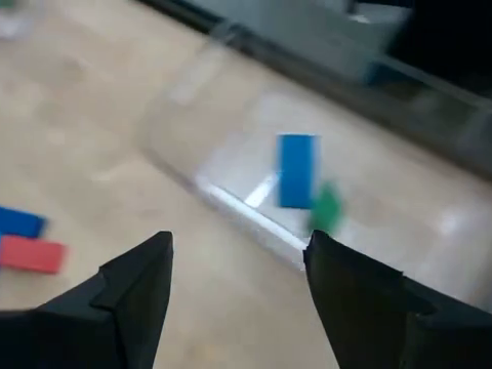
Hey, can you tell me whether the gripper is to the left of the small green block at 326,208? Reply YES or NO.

YES.

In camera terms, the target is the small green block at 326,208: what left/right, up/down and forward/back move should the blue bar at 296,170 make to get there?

0.026 meters right, 0.034 meters down, 0.003 meters back.

